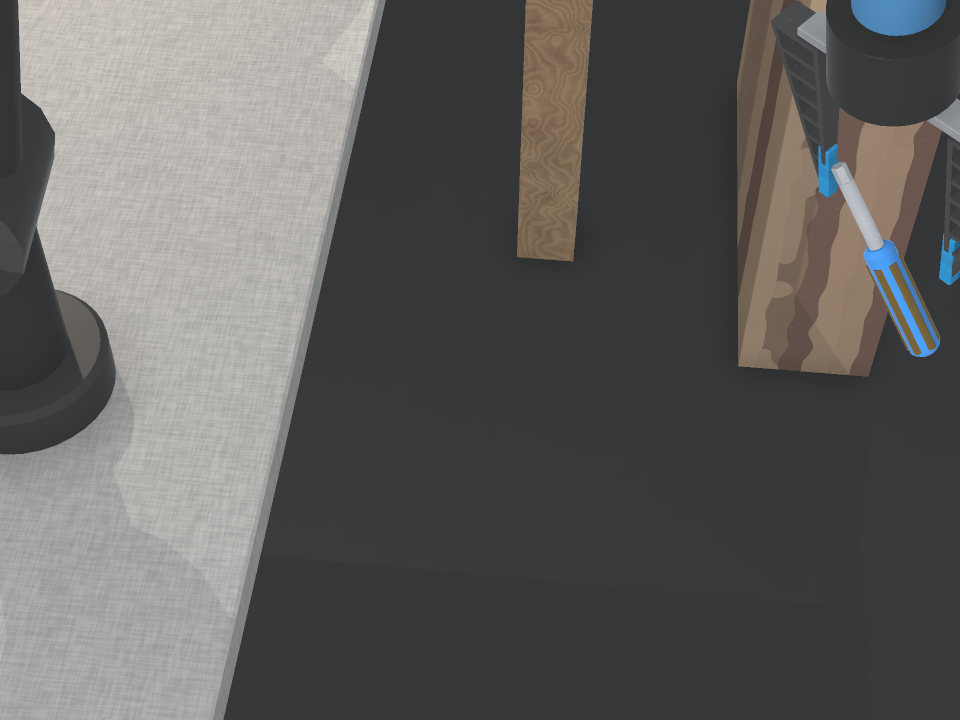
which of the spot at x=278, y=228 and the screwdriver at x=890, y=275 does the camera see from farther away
the spot at x=278, y=228
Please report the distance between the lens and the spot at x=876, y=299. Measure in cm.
~197 cm
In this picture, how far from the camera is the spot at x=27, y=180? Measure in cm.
~83 cm
